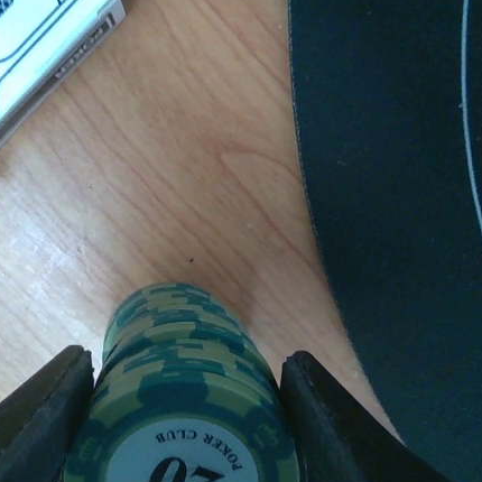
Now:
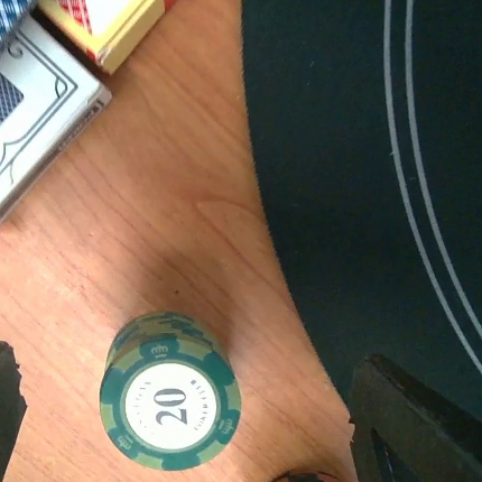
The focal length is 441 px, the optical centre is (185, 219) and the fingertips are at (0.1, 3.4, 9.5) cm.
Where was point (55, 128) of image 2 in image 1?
[53, 46]
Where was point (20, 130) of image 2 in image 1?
[8, 45]
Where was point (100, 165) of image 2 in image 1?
[106, 101]
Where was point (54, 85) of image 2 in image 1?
out of view
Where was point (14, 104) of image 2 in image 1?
[0, 9]
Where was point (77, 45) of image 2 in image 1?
out of view
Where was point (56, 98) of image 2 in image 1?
[56, 5]
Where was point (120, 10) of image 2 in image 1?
out of view
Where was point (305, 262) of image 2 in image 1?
[345, 231]
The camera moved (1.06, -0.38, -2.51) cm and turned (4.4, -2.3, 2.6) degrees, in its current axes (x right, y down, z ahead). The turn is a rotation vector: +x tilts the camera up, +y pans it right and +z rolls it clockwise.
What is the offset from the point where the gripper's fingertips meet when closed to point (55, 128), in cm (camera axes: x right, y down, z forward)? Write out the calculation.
In image 1: (53, 46)
Lens distortion: small
Without the rotation = (53, 46) rotated by (-4.4, 2.3, -2.6) degrees = (69, 91)
Disparity in y = 91 - 128 = -37 px
Pixels from centre = 91 - 219 = -128 px
Depth = (focal length * move down - pixels from centre * move ahead) / disparity = (441 * (-0.38) - (-128) * (-2.51)) / (-37) = (-167.58 - 321.28) / (-37) = -488.86 / (-37) = 13.2 cm
Right of the camera = (x - centre x) * depth / focal length = (55 - 185) * 13.2 / 441 = -3.9 cm
Down from the camera = (y - centre y) * depth / focal length = (128 - 219) * 13.2 / 441 = -2.7 cm
From the fingertips = (right, down, depth) - fingertips = (-3.9, -2.7, 13.2) - (0.1, 3.4, 9.5) = (-4.0, -6.1, 3.7) cm
Between the fingers? no
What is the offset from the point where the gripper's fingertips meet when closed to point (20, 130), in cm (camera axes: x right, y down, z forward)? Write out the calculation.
In image 1: (8, 45)
Lens distortion: small
Without the rotation = (8, 45) rotated by (-4.4, 2.3, -2.6) degrees = (26, 93)
Disparity in y = 93 - 130 = -37 px
Pixels from centre = 93 - 219 = -126 px
Depth = (focal length * move down - pixels from centre * move ahead) / disparity = (441 * (-0.38) - (-126) * (-2.51)) / (-37) = (-167.58 - 316.26) / (-37) = -483.84 / (-37) = 13.1 cm
Right of the camera = (x - centre x) * depth / focal length = (20 - 185) * 13.1 / 441 = -4.9 cm
Down from the camera = (y - centre y) * depth / focal length = (130 - 219) * 13.1 / 441 = -2.6 cm
From the fingertips = (right, down, depth) - fingertips = (-4.9, -2.6, 13.1) - (0.1, 3.4, 9.5) = (-5.0, -6.0, 3.6) cm
Between the fingers? no
